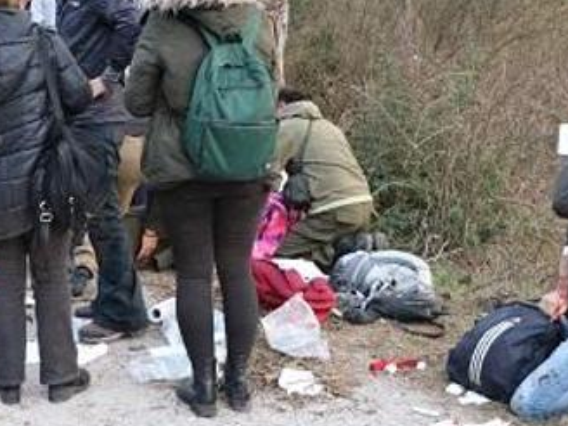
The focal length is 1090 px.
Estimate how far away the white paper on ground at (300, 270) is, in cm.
565.6
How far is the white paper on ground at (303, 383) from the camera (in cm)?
461.5
